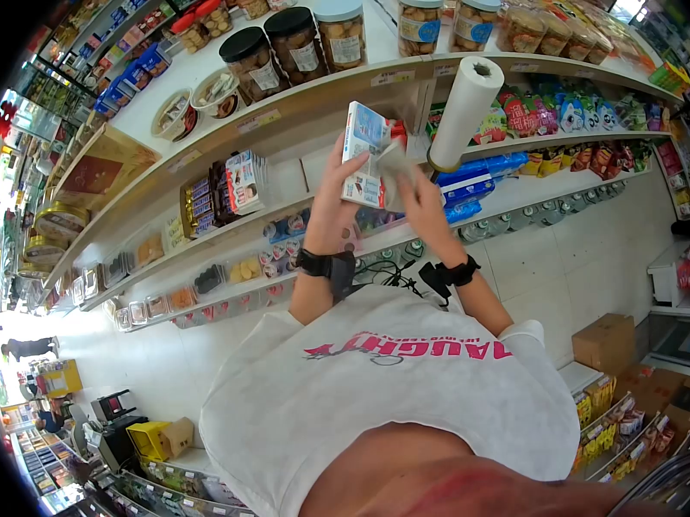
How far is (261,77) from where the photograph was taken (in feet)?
1.368

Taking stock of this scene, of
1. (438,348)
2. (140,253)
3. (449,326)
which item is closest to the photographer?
(438,348)

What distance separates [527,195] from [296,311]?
1276 mm

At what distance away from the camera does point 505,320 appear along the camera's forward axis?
392mm

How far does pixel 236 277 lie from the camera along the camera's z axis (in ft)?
3.870

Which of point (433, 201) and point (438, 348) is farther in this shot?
point (433, 201)

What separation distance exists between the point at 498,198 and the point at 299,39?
3.638ft

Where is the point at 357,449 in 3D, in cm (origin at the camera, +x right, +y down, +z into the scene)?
(0.6, 14.5, 16.3)

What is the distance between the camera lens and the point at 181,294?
1207mm

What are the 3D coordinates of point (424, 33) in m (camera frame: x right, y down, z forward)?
(0.149, -0.470, 0.381)

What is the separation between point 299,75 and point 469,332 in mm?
594

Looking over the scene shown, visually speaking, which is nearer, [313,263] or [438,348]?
[438,348]

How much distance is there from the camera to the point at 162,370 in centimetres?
198.2

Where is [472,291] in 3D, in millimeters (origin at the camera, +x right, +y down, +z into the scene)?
(213, 55, 405)

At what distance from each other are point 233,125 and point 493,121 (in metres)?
0.755

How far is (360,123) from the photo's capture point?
0.361 meters

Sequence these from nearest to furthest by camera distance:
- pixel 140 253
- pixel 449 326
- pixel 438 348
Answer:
pixel 438 348
pixel 449 326
pixel 140 253

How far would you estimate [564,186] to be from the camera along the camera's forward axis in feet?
3.475

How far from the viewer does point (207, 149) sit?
0.538 metres

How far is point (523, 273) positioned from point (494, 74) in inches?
61.11

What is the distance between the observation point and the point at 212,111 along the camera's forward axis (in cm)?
48.7

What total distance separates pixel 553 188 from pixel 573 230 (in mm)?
535

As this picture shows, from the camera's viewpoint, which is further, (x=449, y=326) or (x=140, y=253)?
(x=140, y=253)
